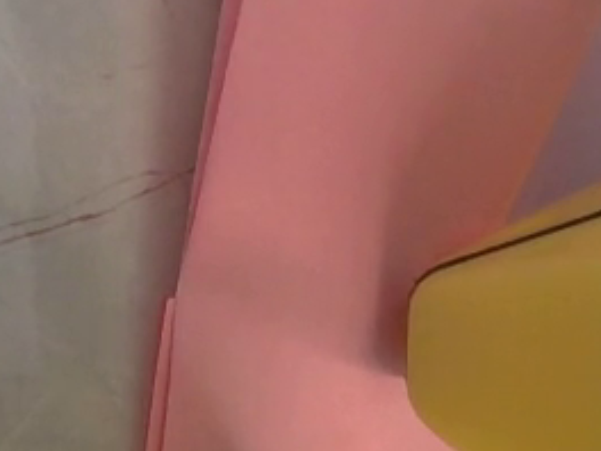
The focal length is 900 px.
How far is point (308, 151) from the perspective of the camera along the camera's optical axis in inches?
3.64

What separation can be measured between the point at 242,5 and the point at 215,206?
2.0 cm

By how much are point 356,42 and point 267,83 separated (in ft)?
0.04

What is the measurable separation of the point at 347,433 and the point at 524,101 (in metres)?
0.04

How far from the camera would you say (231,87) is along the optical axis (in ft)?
0.29

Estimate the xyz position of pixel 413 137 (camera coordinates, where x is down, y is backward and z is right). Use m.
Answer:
(-0.010, -0.099, 0.012)

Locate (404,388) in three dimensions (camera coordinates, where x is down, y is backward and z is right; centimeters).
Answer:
(1.9, -10.7, 1.2)

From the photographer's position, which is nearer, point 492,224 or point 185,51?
point 185,51

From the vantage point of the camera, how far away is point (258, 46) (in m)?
0.09

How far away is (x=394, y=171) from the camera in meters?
0.10

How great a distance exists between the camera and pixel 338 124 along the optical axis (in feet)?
0.31

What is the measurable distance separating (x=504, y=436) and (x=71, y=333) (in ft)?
0.14

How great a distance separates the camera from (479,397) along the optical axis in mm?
87

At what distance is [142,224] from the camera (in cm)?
8.5

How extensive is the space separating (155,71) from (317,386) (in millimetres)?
38

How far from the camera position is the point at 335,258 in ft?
0.32

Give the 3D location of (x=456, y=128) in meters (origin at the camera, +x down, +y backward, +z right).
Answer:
(-0.011, -0.102, 0.018)

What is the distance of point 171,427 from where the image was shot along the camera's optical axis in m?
0.09

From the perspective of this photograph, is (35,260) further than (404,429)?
No

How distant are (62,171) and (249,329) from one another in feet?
0.09

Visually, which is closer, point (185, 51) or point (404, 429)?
point (185, 51)
